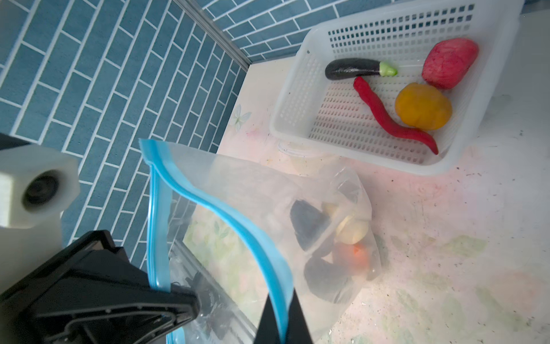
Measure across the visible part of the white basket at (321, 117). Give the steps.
Real size ≈ 35.8 cm
Edge pixels: (301, 45), (492, 92)
Size in pixels = sqrt((492 - 301)^2 + (92 - 45)^2) = 197 px
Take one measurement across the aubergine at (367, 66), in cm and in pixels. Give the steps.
Real size ≈ 14.1 cm
Edge pixels: (325, 70), (390, 65)
Size in pixels = sqrt((390 - 325)^2 + (70 - 65)^2) = 65 px
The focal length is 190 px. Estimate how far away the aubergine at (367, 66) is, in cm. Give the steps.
Distance from the camera = focal length * real size / size in pixels = 190 * 14.1 / 65 = 41.2 cm
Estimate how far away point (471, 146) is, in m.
0.32
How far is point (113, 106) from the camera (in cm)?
54.6
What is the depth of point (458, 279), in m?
0.28
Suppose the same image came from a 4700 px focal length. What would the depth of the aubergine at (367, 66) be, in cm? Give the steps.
Distance from the camera = focal length * real size / size in pixels = 4700 * 14.1 / 65 = 1019.5 cm
